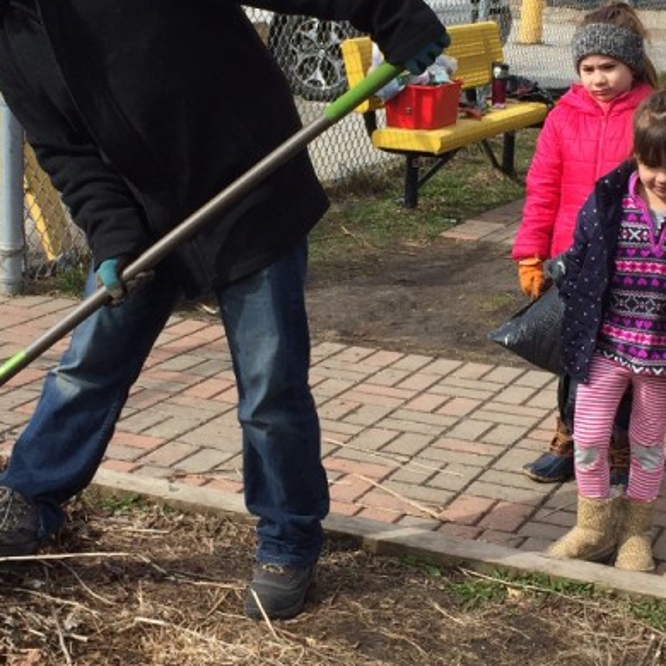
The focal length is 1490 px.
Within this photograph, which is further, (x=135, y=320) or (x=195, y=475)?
(x=195, y=475)

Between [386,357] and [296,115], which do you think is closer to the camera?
[296,115]

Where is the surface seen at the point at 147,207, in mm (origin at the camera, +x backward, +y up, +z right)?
(-3624, 306, -450)

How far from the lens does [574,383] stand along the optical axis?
4412 millimetres

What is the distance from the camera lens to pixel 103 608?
12.4 ft

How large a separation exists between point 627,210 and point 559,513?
39.2 inches

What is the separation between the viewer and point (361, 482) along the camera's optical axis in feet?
15.4

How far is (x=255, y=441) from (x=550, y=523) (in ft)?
3.73

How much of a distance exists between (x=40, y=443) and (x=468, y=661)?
1.23 m

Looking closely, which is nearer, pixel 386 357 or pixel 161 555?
pixel 161 555

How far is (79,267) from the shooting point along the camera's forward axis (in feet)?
23.0

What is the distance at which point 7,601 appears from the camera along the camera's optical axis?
3791 mm

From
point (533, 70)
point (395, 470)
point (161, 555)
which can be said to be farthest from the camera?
point (533, 70)

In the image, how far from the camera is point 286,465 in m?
3.71

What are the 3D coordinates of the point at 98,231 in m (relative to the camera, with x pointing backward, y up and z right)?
(-3.67, 0.25, -0.58)

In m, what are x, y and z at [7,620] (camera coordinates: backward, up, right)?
(-3.68, -0.69, -0.78)

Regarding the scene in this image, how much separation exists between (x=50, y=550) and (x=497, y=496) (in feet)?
4.58

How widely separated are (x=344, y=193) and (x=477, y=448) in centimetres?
421

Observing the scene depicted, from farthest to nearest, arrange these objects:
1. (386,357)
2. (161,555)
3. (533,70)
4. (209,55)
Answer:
1. (533,70)
2. (386,357)
3. (161,555)
4. (209,55)

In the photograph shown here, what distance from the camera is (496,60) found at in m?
9.63

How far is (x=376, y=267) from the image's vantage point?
7530mm

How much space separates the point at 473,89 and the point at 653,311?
6.06 m

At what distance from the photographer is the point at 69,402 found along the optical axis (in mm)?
3890
